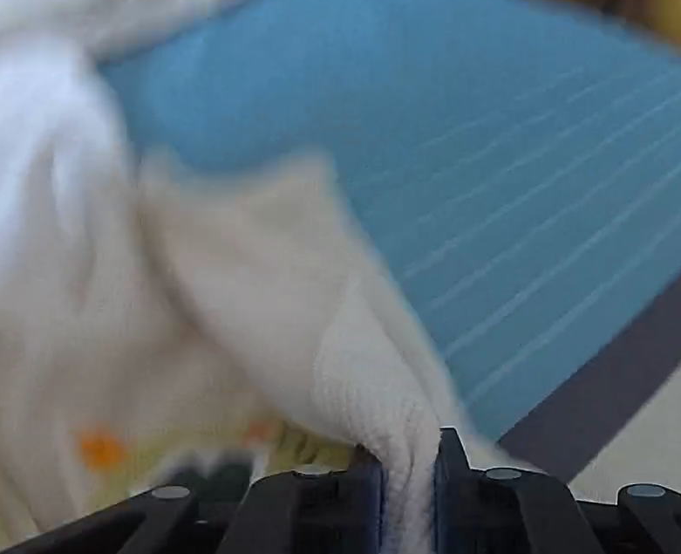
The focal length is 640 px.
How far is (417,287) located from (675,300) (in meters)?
0.128

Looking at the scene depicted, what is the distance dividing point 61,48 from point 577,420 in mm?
425

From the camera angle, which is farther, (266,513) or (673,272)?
(673,272)

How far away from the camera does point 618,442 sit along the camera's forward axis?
9.26 inches

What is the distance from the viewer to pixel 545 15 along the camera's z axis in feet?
1.768

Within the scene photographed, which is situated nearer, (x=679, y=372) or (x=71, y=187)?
(x=679, y=372)

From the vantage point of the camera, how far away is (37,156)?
36.9 centimetres

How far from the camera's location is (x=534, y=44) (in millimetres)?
496

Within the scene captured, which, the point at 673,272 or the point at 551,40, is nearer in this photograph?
the point at 673,272

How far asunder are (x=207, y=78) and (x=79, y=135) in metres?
0.135

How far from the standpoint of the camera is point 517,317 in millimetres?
294

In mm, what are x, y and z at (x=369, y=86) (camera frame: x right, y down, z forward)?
(19, -136, 456)

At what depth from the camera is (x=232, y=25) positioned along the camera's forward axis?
545mm

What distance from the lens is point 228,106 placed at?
1.475ft

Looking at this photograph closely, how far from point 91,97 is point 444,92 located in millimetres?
245

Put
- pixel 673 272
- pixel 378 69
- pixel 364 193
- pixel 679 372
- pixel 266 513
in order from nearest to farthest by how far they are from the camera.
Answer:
pixel 266 513 < pixel 679 372 < pixel 673 272 < pixel 364 193 < pixel 378 69

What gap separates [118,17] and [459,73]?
1.048ft

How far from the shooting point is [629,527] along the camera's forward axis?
7.8cm

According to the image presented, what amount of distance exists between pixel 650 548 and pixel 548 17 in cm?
55.7

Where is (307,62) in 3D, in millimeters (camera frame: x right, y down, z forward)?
(-28, -165, 487)

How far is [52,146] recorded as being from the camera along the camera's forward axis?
374 millimetres

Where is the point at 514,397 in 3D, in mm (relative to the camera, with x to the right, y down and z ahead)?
(72, 50, 262)

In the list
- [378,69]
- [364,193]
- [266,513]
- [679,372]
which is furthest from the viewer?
[378,69]
